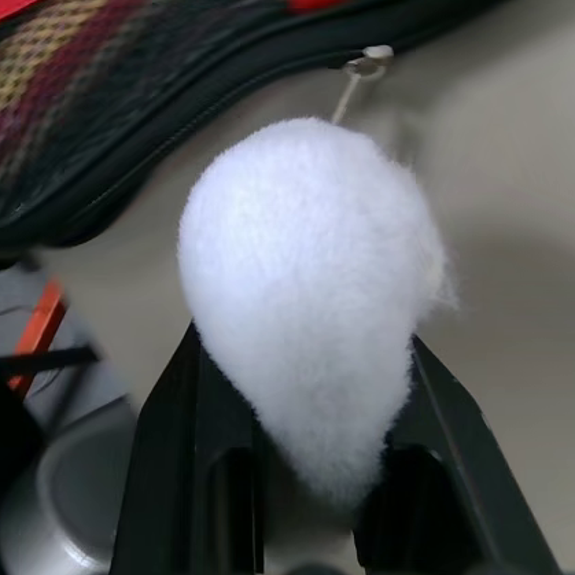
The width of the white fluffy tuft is 29 mm.
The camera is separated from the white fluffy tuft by 58 mm.
